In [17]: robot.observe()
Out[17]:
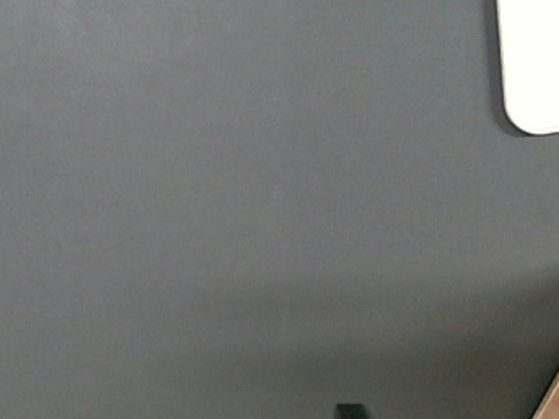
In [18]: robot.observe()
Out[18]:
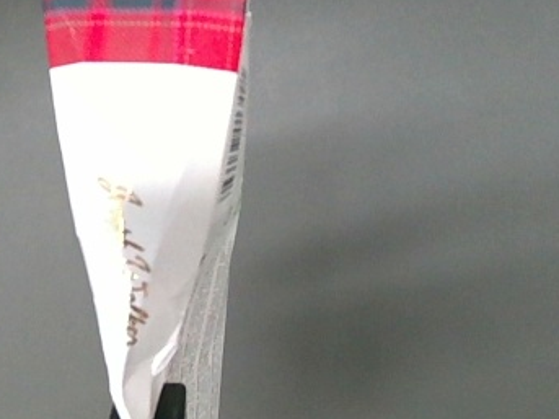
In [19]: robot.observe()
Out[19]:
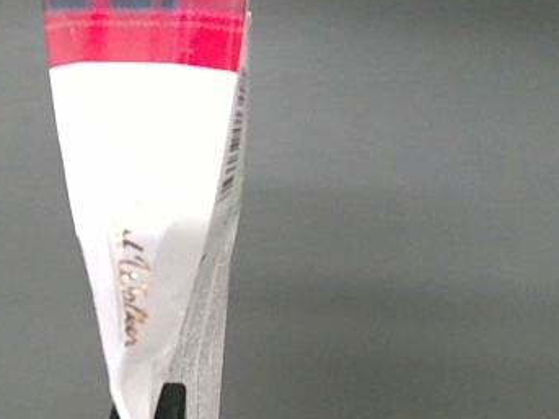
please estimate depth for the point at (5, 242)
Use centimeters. The distance between the lens and the point at (5, 242) is 60.5 cm.
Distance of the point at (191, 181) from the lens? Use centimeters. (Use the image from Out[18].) Along the camera's viewing axis, the point at (191, 181) is 12.7 cm out.
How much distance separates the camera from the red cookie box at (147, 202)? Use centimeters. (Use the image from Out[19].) Seen from the camera, the red cookie box at (147, 202) lies at a depth of 12.6 cm.
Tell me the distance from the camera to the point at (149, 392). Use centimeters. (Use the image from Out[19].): The point at (149, 392) appears at a camera distance of 13.0 cm.
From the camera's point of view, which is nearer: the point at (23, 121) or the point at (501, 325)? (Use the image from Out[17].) Of the point at (23, 121) and the point at (501, 325), the one in front from the camera's view is the point at (23, 121).
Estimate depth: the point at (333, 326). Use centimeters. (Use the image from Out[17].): From the lens, the point at (333, 326) is about 65.9 cm away.
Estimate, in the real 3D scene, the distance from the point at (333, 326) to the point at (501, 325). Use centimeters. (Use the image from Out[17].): The actual distance between the point at (333, 326) and the point at (501, 325) is close to 17.2 cm.
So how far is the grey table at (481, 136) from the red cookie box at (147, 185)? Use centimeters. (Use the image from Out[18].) The grey table at (481, 136) and the red cookie box at (147, 185) sit about 41.8 cm from each other.
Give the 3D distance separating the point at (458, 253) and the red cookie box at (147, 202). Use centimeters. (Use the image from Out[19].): From the point at (458, 253) to the red cookie box at (147, 202) it is 53.1 cm.
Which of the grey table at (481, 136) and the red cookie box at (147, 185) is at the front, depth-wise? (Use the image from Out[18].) From the camera's viewpoint, the closer of the grey table at (481, 136) and the red cookie box at (147, 185) is the red cookie box.
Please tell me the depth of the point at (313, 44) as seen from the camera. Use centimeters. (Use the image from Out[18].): The distance from the camera to the point at (313, 44) comes out to 49.0 cm.
